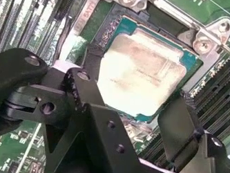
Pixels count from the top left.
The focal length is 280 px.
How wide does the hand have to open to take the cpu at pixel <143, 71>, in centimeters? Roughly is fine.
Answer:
4
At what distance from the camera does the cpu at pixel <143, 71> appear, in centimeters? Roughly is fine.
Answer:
15
